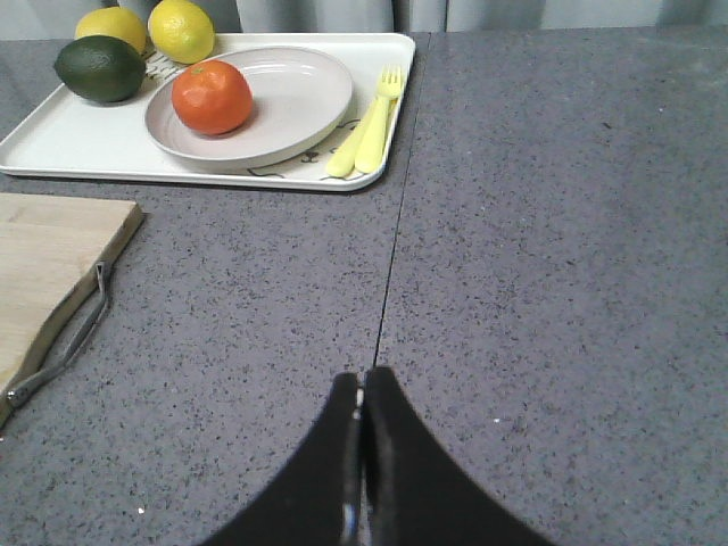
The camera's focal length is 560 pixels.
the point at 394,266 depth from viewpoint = 16 in
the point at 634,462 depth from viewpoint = 12 in
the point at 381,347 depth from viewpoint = 14 in
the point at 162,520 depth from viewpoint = 12 in
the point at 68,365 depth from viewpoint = 14 in
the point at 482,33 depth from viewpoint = 25 in
